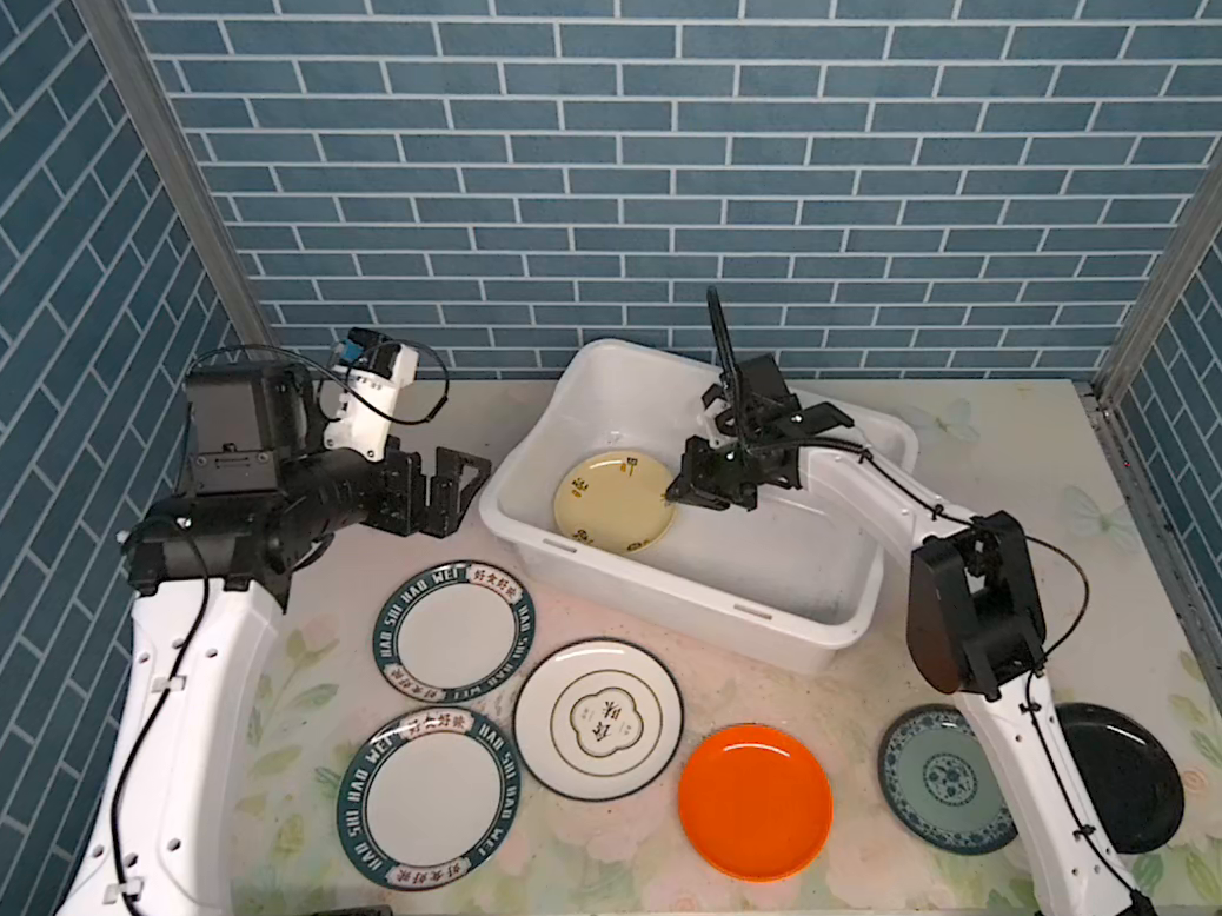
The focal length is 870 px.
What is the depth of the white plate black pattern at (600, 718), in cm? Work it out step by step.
Edge pixels: (539, 778), (660, 657)
True size ≈ 17.6 cm
Size in the image = √((660 - 539)² + (778 - 657)²) = 171 px
Distance from the camera = focal length · true size / size in the image = 870 · 17.6 / 171 = 89.5 cm
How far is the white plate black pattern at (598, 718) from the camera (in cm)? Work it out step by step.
Edge pixels: (538, 658), (659, 779)
True size ≈ 18.1 cm
Size in the image = √((659 - 538)² + (779 - 658)²) = 171 px
Distance from the camera = focal length · true size / size in the image = 870 · 18.1 / 171 = 92.1 cm
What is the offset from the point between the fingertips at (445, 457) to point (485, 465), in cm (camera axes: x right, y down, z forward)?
4.2, 0.7, -3.4
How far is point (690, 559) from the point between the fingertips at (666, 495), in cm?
8.4
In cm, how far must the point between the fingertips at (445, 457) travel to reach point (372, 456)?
10.5
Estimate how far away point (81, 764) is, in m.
0.835
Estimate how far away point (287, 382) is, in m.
0.568
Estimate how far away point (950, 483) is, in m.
1.146
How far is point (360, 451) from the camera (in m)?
0.643
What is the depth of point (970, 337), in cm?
121.6
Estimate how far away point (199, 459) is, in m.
0.534
